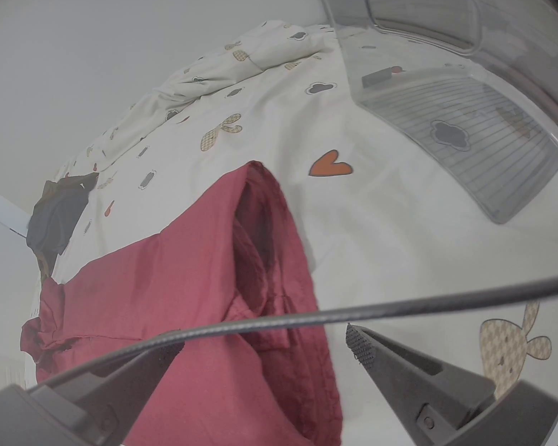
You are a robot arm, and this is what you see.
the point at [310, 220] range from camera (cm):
13.7
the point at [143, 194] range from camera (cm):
26.8
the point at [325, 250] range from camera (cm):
12.0
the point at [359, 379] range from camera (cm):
7.3
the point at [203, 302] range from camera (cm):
9.4
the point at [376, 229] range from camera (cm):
11.6
